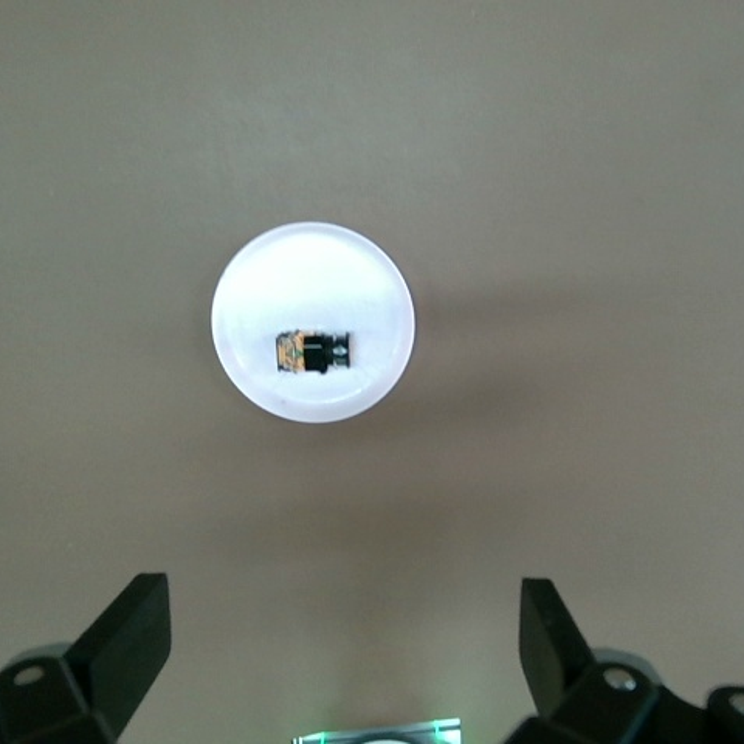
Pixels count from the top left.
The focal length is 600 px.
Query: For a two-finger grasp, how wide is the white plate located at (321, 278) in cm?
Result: Around 18.7 centimeters.
